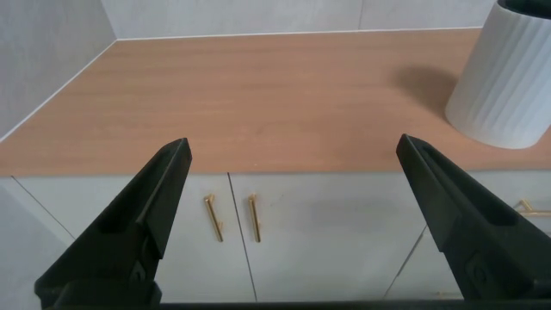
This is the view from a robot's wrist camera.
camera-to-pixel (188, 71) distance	723 mm
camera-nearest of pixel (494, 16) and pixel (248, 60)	pixel (494, 16)
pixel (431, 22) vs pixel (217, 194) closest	pixel (217, 194)
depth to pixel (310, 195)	519 mm
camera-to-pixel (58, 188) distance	526 mm
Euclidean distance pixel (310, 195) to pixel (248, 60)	434 mm
